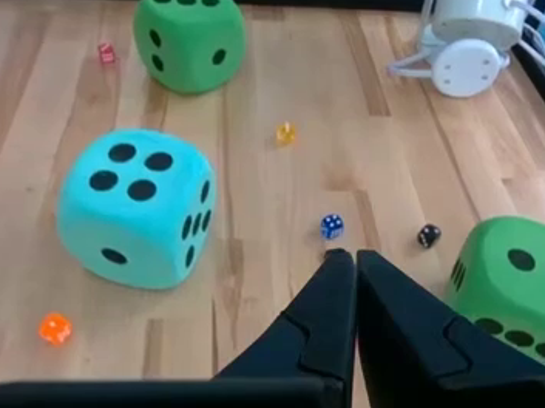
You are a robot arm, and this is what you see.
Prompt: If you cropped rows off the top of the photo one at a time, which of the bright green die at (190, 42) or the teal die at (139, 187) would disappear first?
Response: The bright green die.

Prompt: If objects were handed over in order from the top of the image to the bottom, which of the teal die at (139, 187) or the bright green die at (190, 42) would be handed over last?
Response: The teal die.

